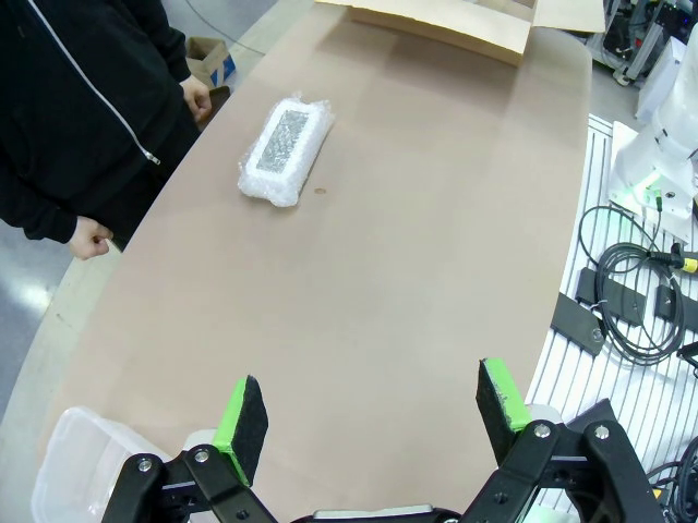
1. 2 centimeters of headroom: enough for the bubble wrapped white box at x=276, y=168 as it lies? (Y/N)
N
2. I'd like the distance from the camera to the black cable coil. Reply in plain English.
The black cable coil has a depth from the camera of 61.7 centimeters.
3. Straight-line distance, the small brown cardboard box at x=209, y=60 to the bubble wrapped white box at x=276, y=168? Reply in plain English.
The actual distance between the small brown cardboard box at x=209, y=60 and the bubble wrapped white box at x=276, y=168 is close to 159.0 centimeters.
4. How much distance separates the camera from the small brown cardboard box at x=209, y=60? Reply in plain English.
The range from the camera to the small brown cardboard box at x=209, y=60 is 168.9 centimeters.
